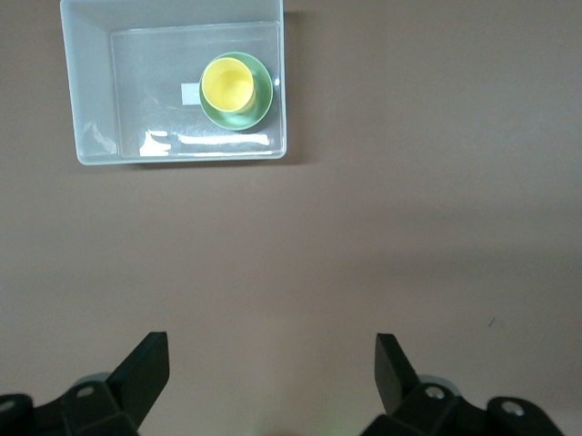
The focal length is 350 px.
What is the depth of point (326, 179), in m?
0.612
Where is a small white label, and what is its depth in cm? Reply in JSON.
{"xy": [191, 94], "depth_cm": 60.5}
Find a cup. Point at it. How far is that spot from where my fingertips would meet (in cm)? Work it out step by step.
Where the fingertips would meet: pixel (271, 355), depth: about 16.4 cm
Cup: pixel (227, 79), depth: about 51.4 cm
Forward = object depth - fingertip depth = 51.4 - 16.4 = 35.0 cm
Right of the fingertips: about -8.6 cm
Down from the fingertips: about -27.1 cm
Distance = sqrt(forward^2 + right^2 + down^2) = sqrt(35.0^2 + (-8.6)^2 + (-27.1)^2) = 45.1 cm
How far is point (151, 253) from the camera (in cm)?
64.9
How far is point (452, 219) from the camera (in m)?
0.609
